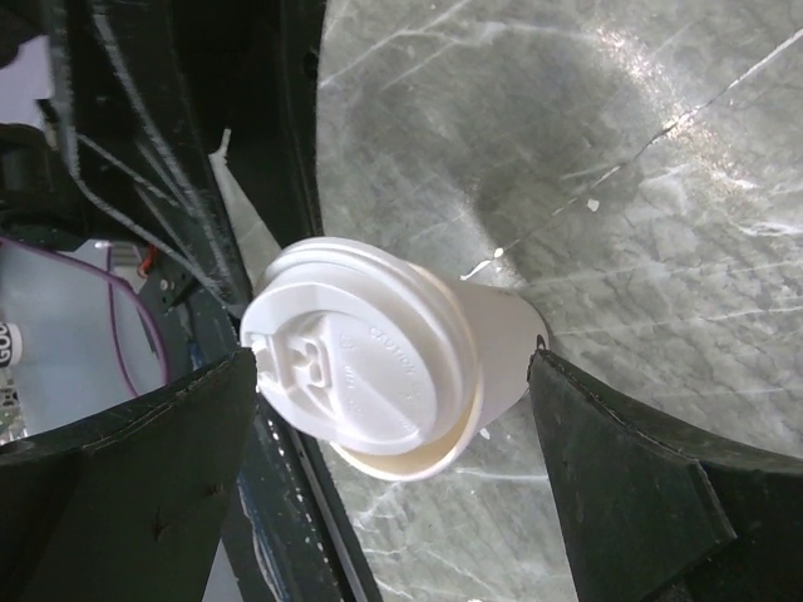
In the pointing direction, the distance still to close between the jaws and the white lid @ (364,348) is 0.007 m.
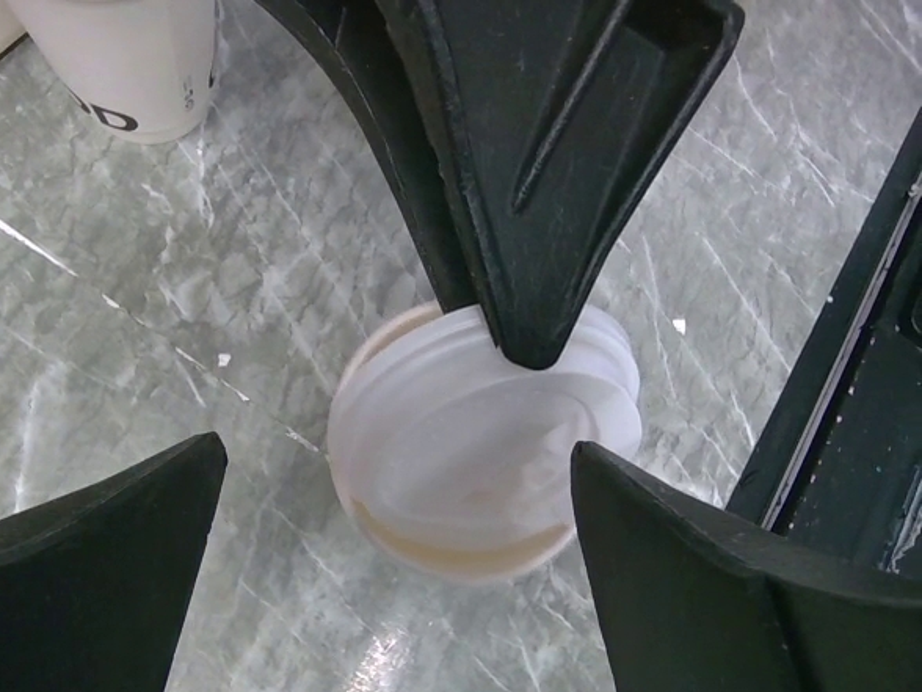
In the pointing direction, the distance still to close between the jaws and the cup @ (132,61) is 0.156 m.
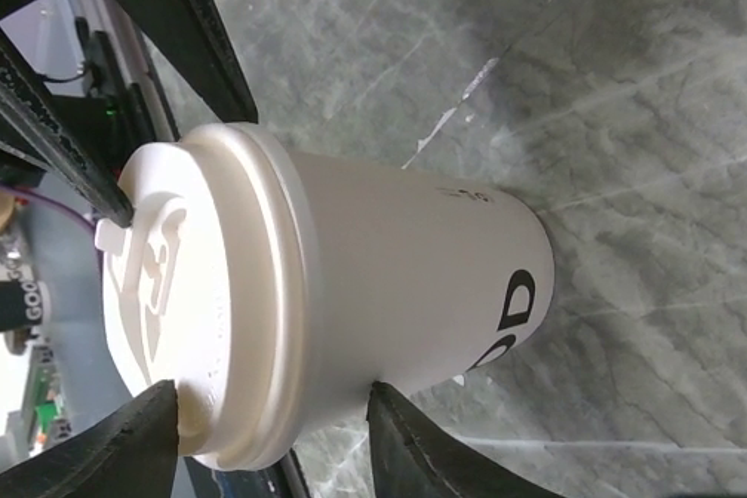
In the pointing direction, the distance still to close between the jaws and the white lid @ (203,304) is 0.005 m.
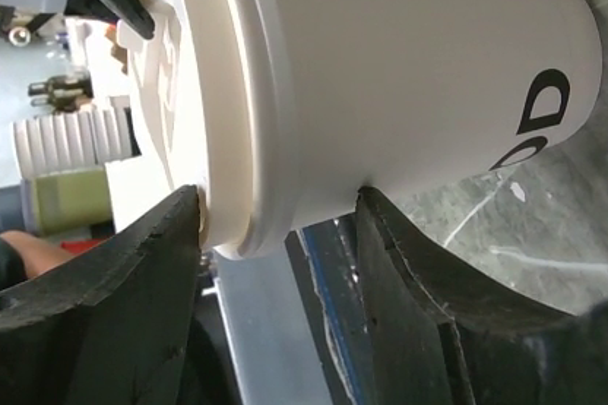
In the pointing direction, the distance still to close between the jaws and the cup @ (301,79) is 0.005 m.
